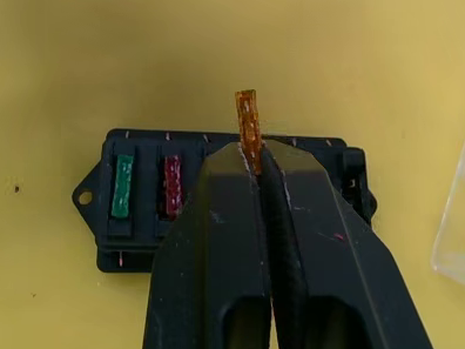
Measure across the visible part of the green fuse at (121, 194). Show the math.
True size: about 2.1 cm
Endpoints: (119, 218), (125, 155)
Size in pixels = sqrt((125 - 119)^2 + (218 - 155)^2) = 63 px
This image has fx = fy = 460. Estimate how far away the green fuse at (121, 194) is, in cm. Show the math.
Depth = focal length * true size / size in pixels = 460 * 2.1 / 63 = 15.3 cm
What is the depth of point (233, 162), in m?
0.081
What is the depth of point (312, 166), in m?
0.080
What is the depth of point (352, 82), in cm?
20.5
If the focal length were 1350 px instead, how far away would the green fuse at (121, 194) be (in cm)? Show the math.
Depth = focal length * true size / size in pixels = 1350 * 2.1 / 63 = 45.0 cm
